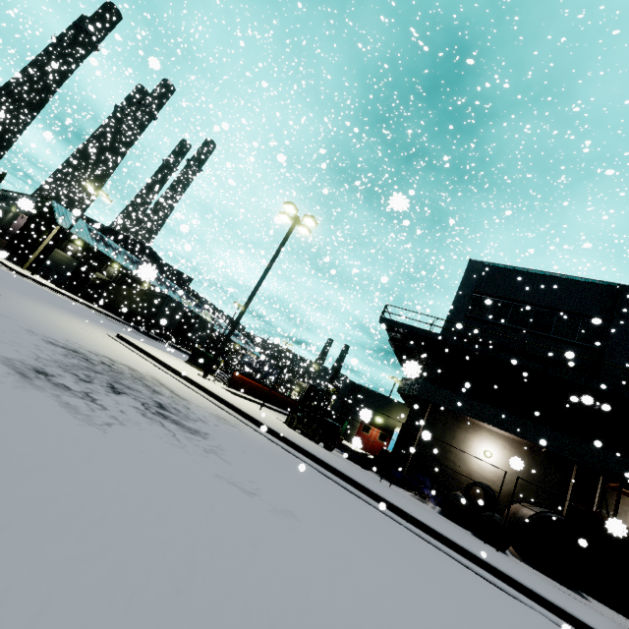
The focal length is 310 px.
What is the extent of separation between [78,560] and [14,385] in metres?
3.08

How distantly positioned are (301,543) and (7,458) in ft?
9.73

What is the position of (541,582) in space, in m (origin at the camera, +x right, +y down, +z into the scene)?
(5.47, 6.47, 7.60)

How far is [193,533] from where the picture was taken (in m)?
2.77

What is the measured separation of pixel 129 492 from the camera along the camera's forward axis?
9.43 feet

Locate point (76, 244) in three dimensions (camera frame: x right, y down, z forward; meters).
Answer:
(-28.75, -8.48, 37.94)

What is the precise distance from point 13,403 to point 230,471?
9.30ft

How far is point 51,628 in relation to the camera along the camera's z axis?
147 cm

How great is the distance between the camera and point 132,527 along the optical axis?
243 cm

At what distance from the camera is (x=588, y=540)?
26.8 ft

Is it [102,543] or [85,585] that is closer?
[85,585]

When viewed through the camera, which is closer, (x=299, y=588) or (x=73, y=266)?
(x=299, y=588)

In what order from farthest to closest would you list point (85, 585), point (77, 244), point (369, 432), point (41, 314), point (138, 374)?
1. point (77, 244)
2. point (369, 432)
3. point (41, 314)
4. point (138, 374)
5. point (85, 585)

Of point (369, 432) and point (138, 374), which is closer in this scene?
point (138, 374)

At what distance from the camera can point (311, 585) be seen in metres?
2.90

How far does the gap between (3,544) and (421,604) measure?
413 centimetres

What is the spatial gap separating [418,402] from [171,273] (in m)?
43.0

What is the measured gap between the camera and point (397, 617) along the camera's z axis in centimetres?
313

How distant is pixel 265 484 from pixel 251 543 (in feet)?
6.93

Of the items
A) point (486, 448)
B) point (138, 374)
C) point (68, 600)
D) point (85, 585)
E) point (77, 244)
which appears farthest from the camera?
point (77, 244)

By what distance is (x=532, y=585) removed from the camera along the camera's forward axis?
645cm

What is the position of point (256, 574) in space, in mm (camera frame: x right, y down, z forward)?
(-492, 2187, 2646)

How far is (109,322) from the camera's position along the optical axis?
23.8 m
